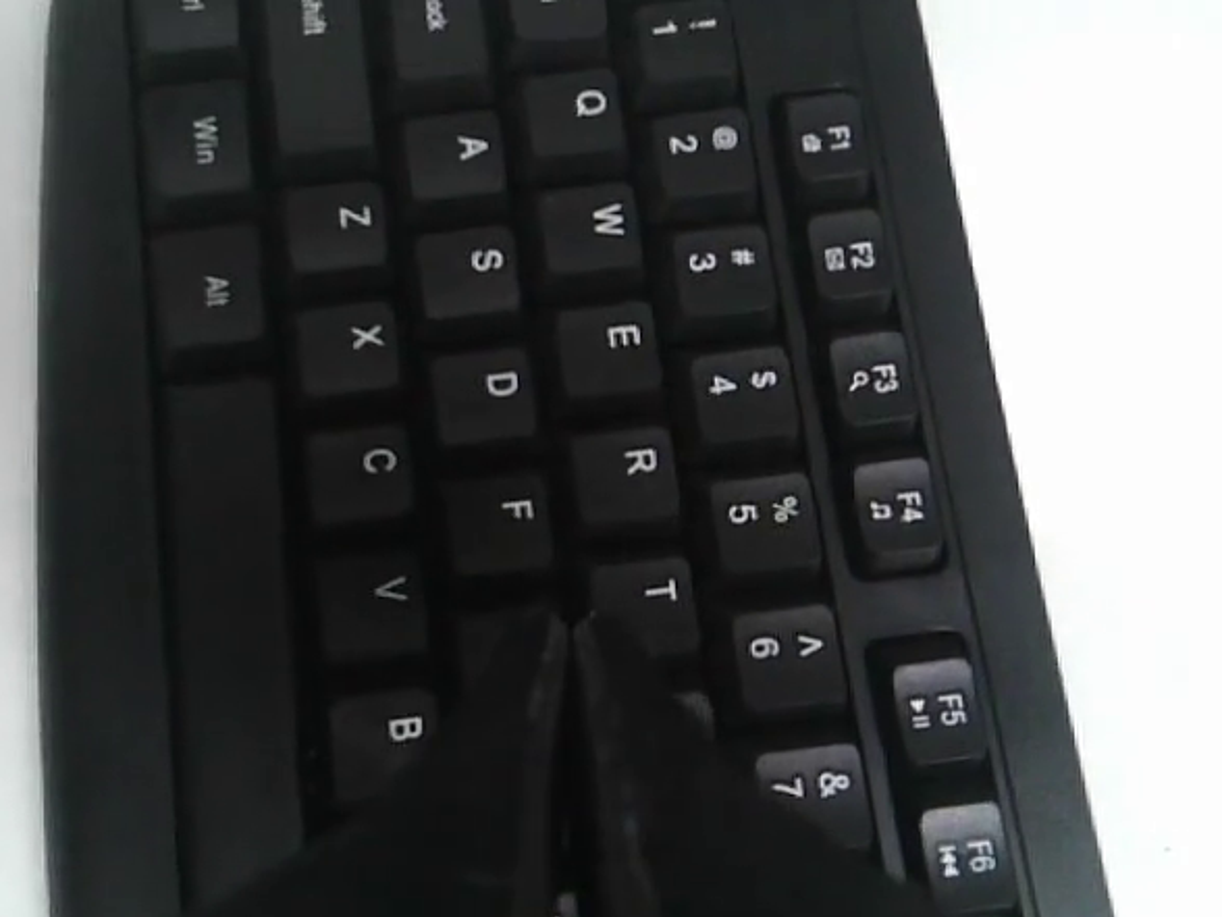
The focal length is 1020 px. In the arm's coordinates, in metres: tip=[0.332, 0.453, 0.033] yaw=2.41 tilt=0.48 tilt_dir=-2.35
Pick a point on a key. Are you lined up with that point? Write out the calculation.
Key: pixel (319, 92)
Going straight down, the gripper lands at: (560, 722)
Gap right in the image ~ -0.038 m
Gap up in the image ~ 0.091 m
Image right, in the arm's axes = (cos(yaw), sin(yaw)) = (cos(2.41), sin(2.41)) = (-0.744, 0.668)
Image up, in the arm's axes = (-sin(yaw), cos(yaw)) = (-0.668, -0.744)
Move = gap right * image right + gap up * image up = -0.038 * (-0.744, 0.668) + 0.091 * (-0.668, -0.744) = (-0.033, -0.093) m
Target = tip + move = (0.332, 0.453) + (-0.033, -0.093) = (0.299, 0.360) m
Length of the move = sqrt((-0.033)**2 + (-0.093)**2) = 0.099 m
Lined up (within 0.02 m)? 0.099 >= 0.02, so no
